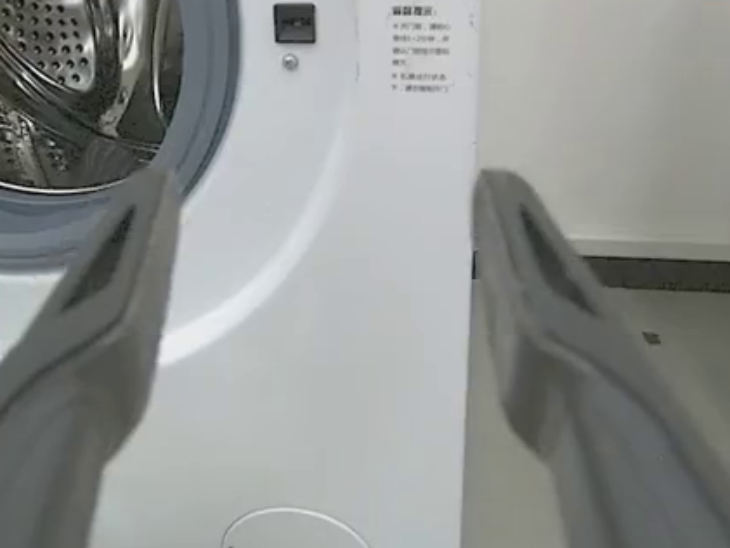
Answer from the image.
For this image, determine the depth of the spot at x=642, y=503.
about 78 mm
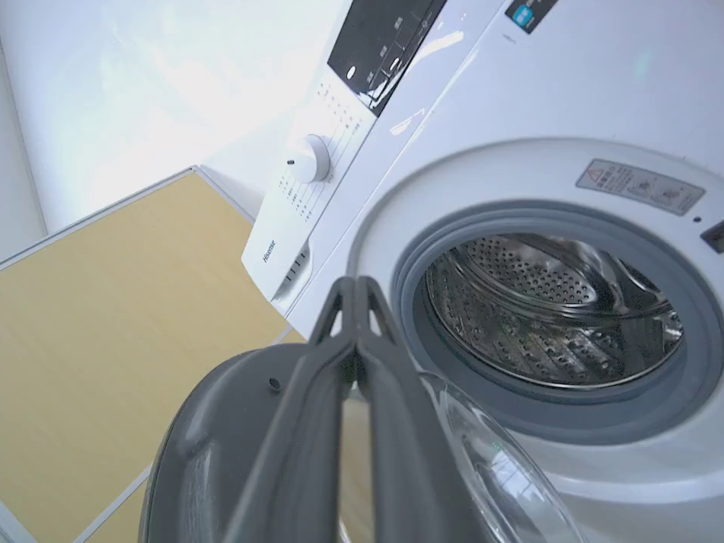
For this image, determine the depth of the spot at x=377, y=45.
about 338 mm
